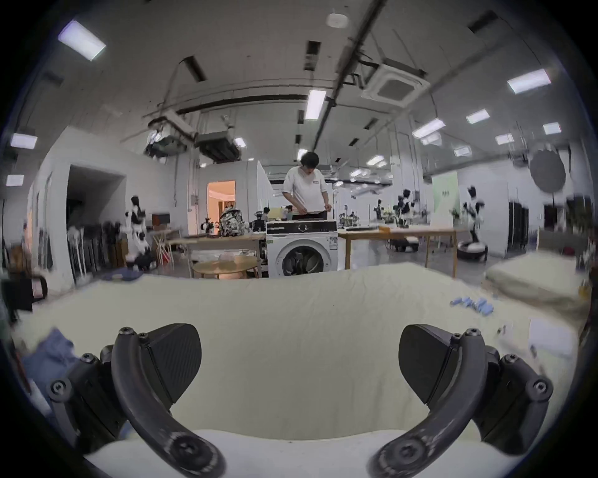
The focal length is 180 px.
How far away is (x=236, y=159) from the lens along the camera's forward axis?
19.241 feet

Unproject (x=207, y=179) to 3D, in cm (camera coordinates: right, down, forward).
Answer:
(-342.3, -221.7, 581.7)

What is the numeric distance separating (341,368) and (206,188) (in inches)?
273.01

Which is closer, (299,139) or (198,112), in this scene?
(198,112)

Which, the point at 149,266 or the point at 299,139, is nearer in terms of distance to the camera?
the point at 149,266

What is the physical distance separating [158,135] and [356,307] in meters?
6.323

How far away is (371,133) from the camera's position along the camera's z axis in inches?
288.17

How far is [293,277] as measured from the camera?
0.917 meters

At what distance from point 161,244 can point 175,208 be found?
2.275m

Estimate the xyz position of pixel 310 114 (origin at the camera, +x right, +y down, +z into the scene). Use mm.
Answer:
(268, -3012, 3591)

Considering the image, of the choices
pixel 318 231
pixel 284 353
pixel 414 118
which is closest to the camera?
pixel 284 353

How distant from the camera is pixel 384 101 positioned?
101.37 inches

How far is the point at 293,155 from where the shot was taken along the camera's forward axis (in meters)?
8.589

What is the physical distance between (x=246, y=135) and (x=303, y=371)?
9182mm

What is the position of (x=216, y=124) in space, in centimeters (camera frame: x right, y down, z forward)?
(-344.3, -482.0, 590.9)

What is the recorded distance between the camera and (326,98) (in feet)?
10.525

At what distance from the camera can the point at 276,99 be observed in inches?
126.15

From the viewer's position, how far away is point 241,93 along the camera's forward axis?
3990 millimetres

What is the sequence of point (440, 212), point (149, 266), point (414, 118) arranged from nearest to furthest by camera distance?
point (149, 266) < point (440, 212) < point (414, 118)

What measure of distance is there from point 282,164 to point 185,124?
5.838m

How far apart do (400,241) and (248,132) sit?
303.62 inches

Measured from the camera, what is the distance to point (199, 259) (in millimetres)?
1908

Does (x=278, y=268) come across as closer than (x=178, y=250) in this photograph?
Yes
